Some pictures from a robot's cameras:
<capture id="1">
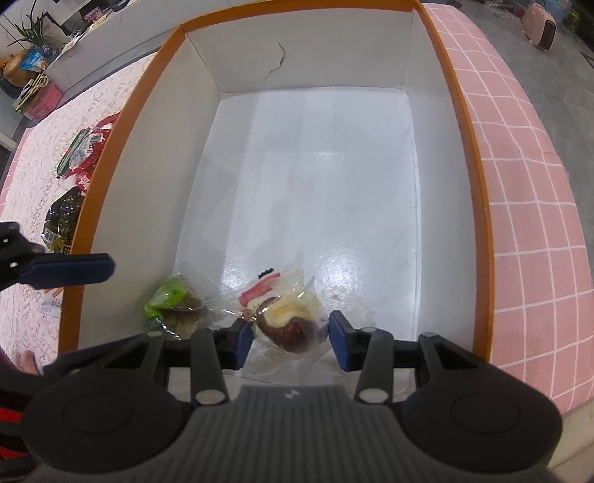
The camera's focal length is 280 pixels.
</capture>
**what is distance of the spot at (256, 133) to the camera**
The estimated depth of the spot at (256, 133) from the camera is 25.3 cm.

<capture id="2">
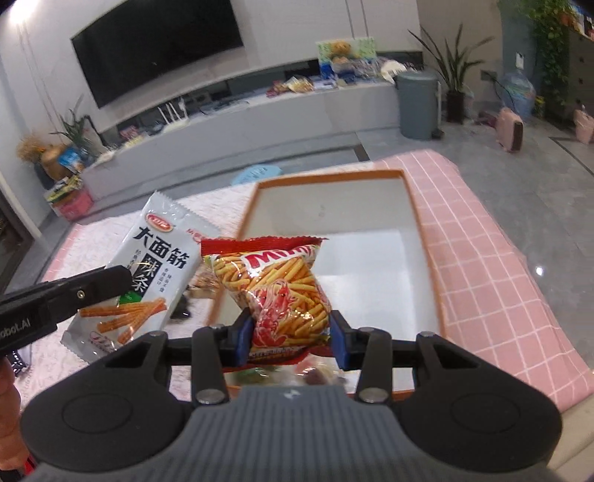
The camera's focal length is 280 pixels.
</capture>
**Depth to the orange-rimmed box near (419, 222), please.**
The picture puts the orange-rimmed box near (419, 222) at a depth of 28.3 cm.

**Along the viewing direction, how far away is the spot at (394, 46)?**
The camera's distance to the spot at (394, 46) comes out to 140.0 cm.

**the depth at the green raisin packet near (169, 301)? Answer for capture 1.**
From where the picture was taken, the green raisin packet near (169, 301) is about 18.2 cm away.

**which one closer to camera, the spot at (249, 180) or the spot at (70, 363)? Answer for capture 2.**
Looking at the spot at (249, 180) and the spot at (70, 363), what sits nearer the lens is the spot at (70, 363).

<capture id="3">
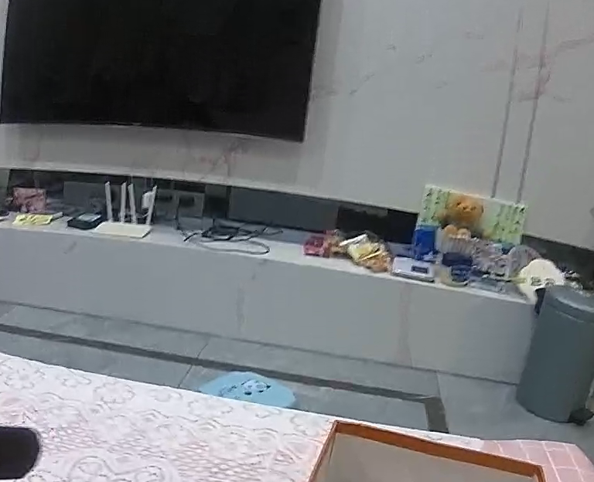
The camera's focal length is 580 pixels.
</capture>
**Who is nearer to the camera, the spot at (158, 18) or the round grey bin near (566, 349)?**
Checking the spot at (158, 18) against the round grey bin near (566, 349), the one with less depth is the round grey bin near (566, 349).

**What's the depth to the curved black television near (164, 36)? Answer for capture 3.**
The depth at the curved black television near (164, 36) is 195.0 cm.

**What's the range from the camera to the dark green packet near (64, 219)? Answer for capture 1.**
The depth at the dark green packet near (64, 219) is 24.2 cm.

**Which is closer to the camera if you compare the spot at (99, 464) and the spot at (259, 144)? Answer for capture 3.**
Of the spot at (99, 464) and the spot at (259, 144), nearest the camera position is the spot at (99, 464).

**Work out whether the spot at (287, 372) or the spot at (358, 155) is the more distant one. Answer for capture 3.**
For the spot at (287, 372) versus the spot at (358, 155), the deeper object is the spot at (358, 155).

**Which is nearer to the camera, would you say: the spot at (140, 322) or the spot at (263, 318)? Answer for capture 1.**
For the spot at (140, 322) versus the spot at (263, 318), closer to the camera is the spot at (263, 318).

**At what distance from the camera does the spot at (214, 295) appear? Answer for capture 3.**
The z-distance from the camera to the spot at (214, 295) is 195.7 cm.

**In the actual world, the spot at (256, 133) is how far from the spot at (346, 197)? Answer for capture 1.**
Going straight from the spot at (256, 133) to the spot at (346, 197) covers 11.1 cm.

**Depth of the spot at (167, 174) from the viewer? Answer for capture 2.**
Judging by eye, the spot at (167, 174) is 185.5 cm from the camera.

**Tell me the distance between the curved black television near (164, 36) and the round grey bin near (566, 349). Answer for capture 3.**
The distance of the curved black television near (164, 36) from the round grey bin near (566, 349) is about 167.7 cm.

